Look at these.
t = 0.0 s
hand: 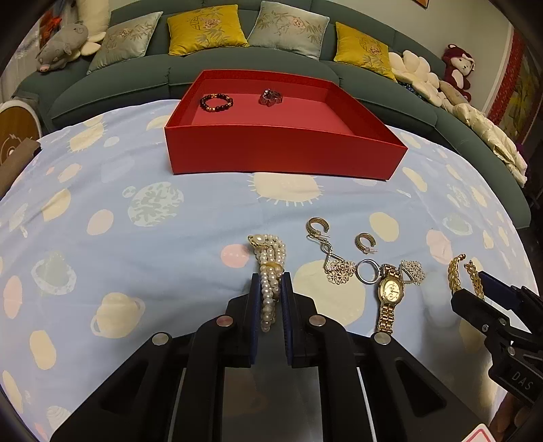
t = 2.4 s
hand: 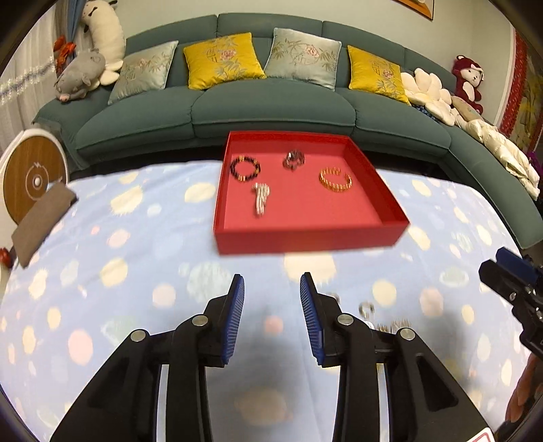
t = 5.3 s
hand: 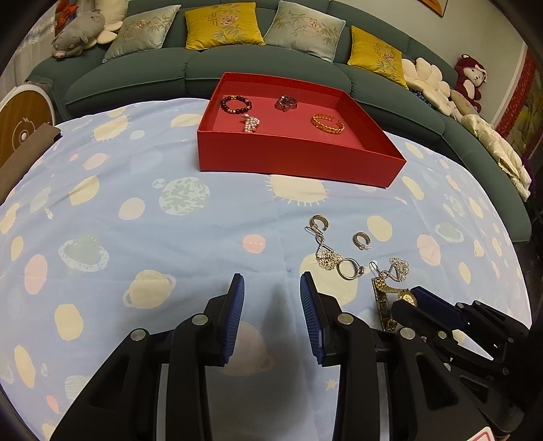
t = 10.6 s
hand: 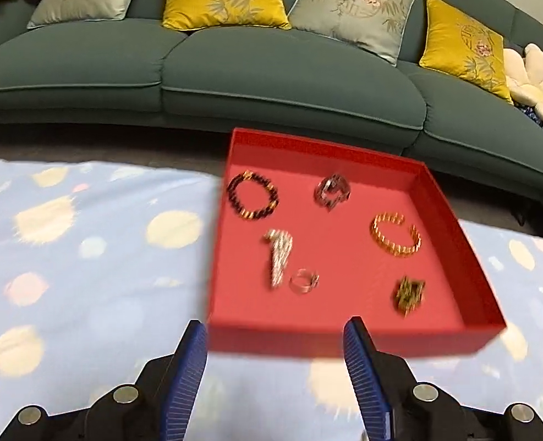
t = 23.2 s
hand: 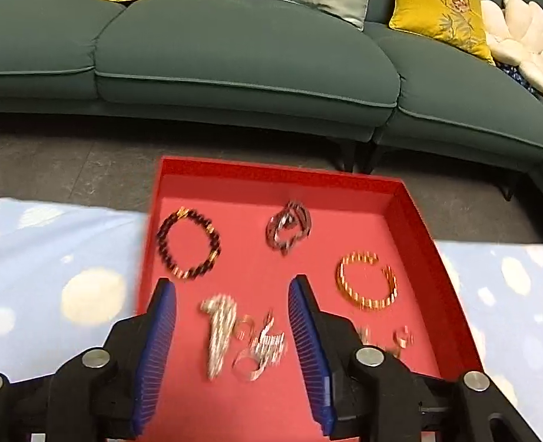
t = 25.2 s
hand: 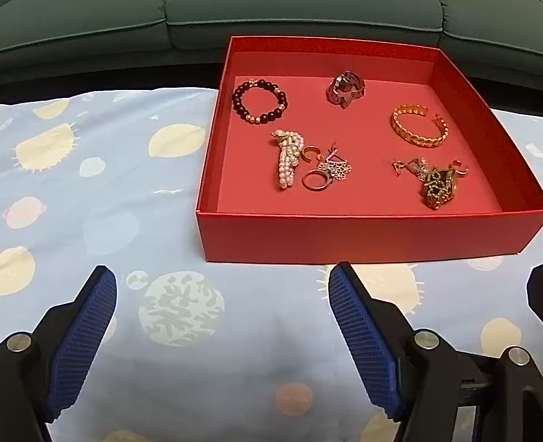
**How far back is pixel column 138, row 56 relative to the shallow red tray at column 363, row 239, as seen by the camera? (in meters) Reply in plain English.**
Pixel column 138, row 56 is farther by 0.605 m.

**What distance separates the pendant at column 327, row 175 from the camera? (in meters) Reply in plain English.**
0.269 m.

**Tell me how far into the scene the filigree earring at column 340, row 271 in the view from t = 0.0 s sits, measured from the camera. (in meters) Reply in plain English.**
Roughly 0.145 m.

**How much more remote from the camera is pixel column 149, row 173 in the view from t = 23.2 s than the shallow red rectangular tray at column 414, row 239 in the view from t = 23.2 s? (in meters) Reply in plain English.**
It's 0.587 m farther away.

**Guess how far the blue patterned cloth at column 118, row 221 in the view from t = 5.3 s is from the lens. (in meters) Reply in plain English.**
Roughly 0.162 m.

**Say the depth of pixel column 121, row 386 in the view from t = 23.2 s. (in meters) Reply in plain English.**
0.070 m.

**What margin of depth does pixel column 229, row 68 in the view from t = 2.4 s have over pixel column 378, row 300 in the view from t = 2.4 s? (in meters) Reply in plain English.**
About 0.646 m further away.

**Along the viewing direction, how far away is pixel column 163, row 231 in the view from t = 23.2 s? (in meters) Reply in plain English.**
I'd estimate 0.303 m.

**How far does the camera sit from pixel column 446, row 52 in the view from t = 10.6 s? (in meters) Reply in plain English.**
Approximately 1.052 m.

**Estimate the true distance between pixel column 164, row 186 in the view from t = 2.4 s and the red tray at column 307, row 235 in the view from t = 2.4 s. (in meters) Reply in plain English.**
0.254 m

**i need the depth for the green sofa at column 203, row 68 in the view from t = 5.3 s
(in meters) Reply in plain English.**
The depth is 0.620 m.

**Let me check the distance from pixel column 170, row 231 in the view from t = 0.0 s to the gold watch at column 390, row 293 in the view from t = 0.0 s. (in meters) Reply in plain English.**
roughly 0.170 m

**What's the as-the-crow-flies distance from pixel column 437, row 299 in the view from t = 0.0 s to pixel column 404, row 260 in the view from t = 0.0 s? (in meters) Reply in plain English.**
0.051 m

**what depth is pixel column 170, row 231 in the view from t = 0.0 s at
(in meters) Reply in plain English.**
Around 0.144 m.

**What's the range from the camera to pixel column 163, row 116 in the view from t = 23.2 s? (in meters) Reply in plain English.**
I'd estimate 0.791 m.

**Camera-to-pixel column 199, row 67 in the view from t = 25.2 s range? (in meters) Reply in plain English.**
0.960 m or so.

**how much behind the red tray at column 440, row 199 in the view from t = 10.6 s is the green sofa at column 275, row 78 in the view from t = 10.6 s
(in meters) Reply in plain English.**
By about 0.436 m.

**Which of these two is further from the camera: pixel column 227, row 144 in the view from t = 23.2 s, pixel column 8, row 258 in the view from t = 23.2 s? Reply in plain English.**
Pixel column 227, row 144 in the view from t = 23.2 s is more distant.

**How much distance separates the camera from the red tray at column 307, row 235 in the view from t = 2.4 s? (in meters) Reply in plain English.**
It's roughly 0.226 m from the lens.

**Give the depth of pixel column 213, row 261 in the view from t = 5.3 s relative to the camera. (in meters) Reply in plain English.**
Roughly 0.160 m from the viewpoint.

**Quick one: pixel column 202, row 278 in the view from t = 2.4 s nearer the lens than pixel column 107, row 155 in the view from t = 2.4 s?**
yes

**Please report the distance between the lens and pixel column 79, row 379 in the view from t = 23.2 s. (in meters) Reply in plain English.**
About 0.067 m.

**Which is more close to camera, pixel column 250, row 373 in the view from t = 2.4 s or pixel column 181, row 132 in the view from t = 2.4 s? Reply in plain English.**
Pixel column 250, row 373 in the view from t = 2.4 s, it seems.

